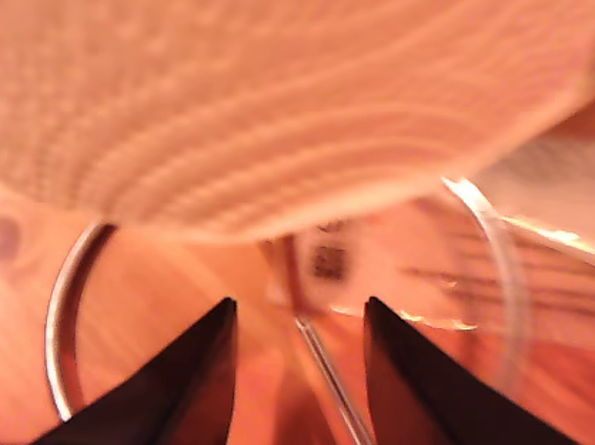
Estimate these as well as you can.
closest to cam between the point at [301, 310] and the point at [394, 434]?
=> point at [394, 434]
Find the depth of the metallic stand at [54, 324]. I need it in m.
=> 0.194
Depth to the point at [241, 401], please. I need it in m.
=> 0.187
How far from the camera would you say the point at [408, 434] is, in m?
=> 0.102
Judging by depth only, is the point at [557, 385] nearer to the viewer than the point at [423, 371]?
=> No.
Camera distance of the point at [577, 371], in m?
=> 0.200
